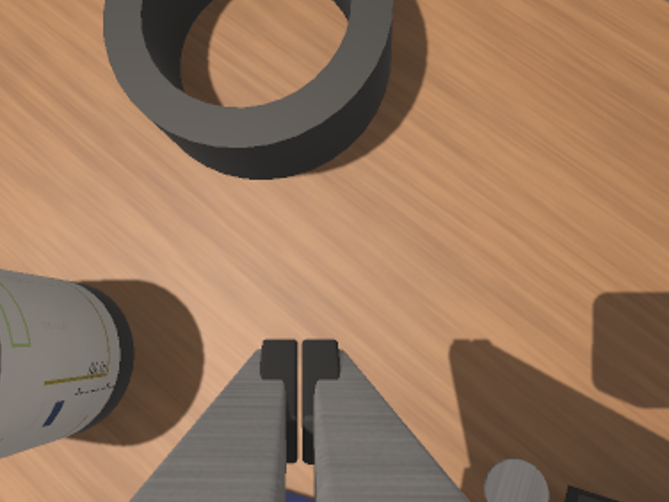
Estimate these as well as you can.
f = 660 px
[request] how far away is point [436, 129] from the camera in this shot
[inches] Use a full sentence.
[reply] Along the camera's viewing axis, point [436, 129] is 10.4 inches out.
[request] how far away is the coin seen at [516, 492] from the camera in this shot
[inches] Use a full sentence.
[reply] Along the camera's viewing axis, the coin seen at [516, 492] is 9.7 inches out.
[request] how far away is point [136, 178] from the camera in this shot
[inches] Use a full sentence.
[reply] Along the camera's viewing axis, point [136, 178] is 10.7 inches out.
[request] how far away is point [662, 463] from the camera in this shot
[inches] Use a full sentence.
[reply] Along the camera's viewing axis, point [662, 463] is 9.6 inches out.
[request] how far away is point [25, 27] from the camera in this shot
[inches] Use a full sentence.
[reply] Along the camera's viewing axis, point [25, 27] is 11.2 inches out.
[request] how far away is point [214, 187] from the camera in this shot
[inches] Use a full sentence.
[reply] Along the camera's viewing axis, point [214, 187] is 10.6 inches out.
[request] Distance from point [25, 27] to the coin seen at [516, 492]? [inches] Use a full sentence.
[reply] The vector from the coin seen at [516, 492] to point [25, 27] has a length of 11.0 inches.
